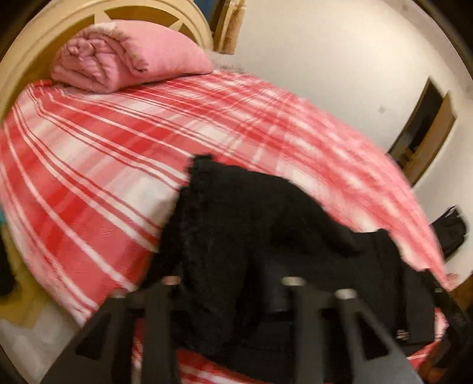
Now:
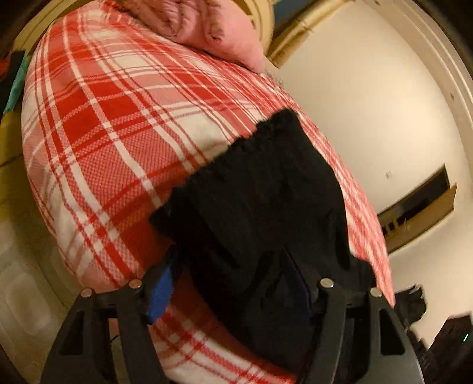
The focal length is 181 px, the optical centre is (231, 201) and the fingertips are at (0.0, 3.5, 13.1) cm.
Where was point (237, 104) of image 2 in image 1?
[182, 132]
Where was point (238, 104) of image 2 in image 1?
[184, 131]
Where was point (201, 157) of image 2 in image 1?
[152, 226]
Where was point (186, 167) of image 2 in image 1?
[142, 244]
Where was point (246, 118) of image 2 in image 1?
[195, 144]
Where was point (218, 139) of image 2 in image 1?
[164, 196]
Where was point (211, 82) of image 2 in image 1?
[150, 122]
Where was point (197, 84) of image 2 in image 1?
[134, 136]
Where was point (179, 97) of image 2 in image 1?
[118, 167]
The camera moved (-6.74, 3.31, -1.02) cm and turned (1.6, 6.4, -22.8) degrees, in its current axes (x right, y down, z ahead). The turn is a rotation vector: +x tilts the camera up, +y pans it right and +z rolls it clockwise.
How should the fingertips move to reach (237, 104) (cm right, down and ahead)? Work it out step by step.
In image 1: (182, 132)
Lens distortion: significant, but it mostly cancels in the depth
With the camera's turn undone = (182, 132) rotated by (-1.6, -6.4, 22.8) degrees = (191, 118)
Shift in x = 191 - 237 = -46 px
Pixels from centre = 191 - 231 = -40 px
Depth = (focal length · move right - pixels from centre · move ahead) / shift = (181 · (-6.74) - (-40) · (-1.02)) / (-46) = (-1219.94 - 40.8) / (-46) = -1260.74 / (-46) = 27.4 cm
Right of the camera ≈ 1.0 cm
Down from the camera ≈ -16.4 cm
Offset = (right, down, depth) - fingertips = (1.0, -16.4, 27.4) - (0.0, 3.5, 13.1) = (1.0, -19.9, 14.3) cm
Between the fingers? no
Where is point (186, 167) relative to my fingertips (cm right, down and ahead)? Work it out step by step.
In image 1: (142, 244)
Lens distortion: too large to triangulate
Estimated depth ≈ 14.4 cm
Right of the camera = (x - centre x) · depth / focal length = (186 - 231) · 14.4 / 181 = -3.6 cm
Down from the camera = (y - centre y) · depth / focal length = (167 - 201) · 14.4 / 181 = -2.7 cm
Offset = (right, down, depth) - fingertips = (-3.6, -2.7, 14.4) - (0.0, 3.5, 13.1) = (-3.6, -6.2, 1.3) cm
Between the fingers? no
